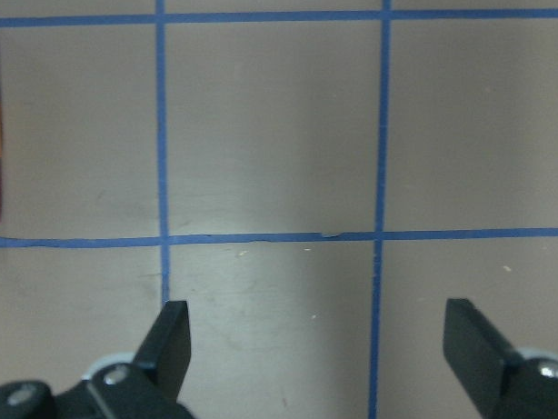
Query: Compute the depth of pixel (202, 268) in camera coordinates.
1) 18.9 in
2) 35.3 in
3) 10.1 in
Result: 1) 18.9 in
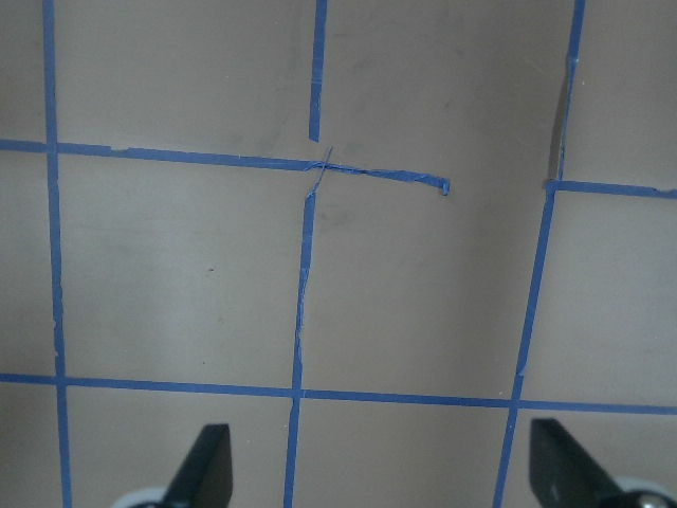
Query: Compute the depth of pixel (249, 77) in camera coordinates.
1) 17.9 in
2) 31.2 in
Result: 1) 17.9 in
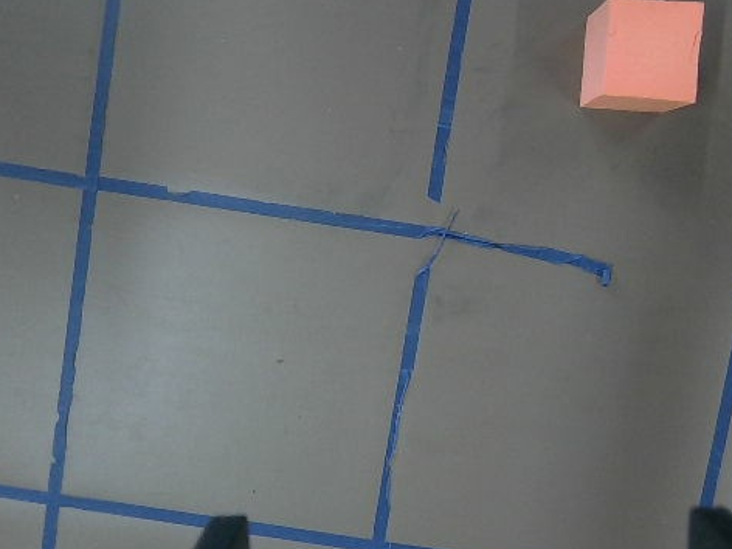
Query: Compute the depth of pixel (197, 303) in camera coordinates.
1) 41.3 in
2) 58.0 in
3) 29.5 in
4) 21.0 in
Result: 4) 21.0 in
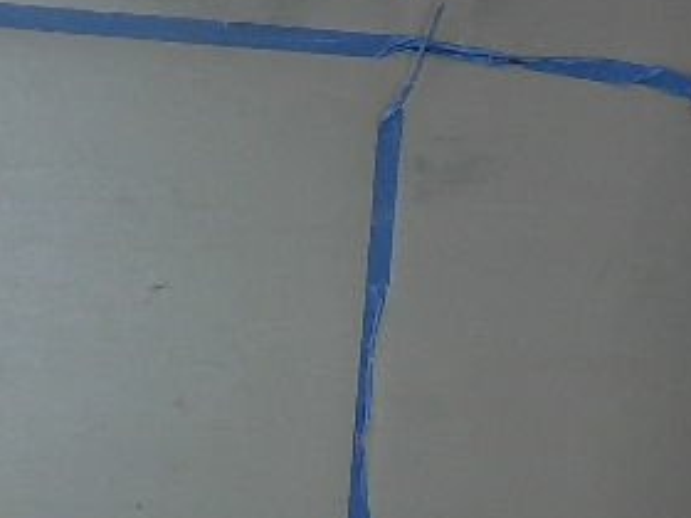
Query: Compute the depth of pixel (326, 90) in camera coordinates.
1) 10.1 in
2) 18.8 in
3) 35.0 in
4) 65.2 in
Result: 2) 18.8 in
